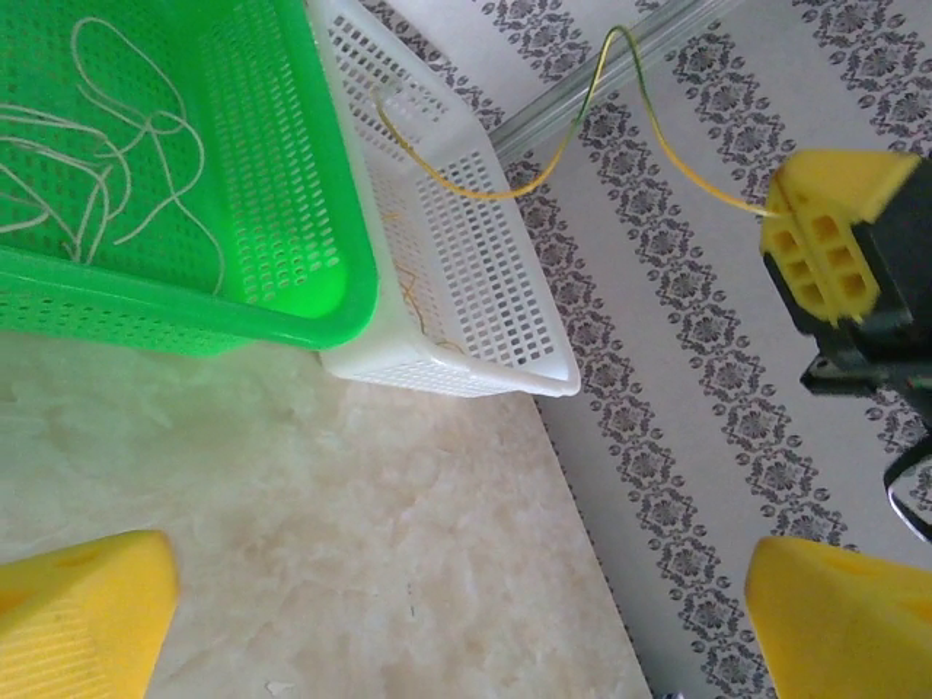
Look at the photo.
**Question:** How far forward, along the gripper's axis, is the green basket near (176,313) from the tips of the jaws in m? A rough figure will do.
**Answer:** 0.13

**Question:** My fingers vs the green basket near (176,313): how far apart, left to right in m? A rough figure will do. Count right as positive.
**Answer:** -0.11

